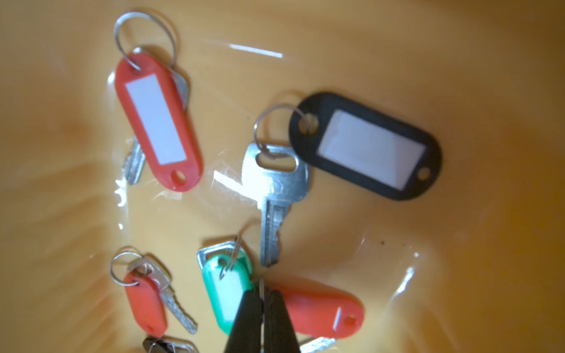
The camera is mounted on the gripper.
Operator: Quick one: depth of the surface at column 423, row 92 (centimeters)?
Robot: 6.8 cm
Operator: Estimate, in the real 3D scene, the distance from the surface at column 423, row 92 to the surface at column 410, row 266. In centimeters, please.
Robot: 6.2 cm
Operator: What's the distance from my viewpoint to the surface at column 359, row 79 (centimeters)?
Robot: 6.9 cm
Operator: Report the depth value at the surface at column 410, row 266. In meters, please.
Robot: 0.093 m
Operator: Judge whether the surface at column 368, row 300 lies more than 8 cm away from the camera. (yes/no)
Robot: yes
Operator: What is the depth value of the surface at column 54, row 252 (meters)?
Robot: 0.090 m
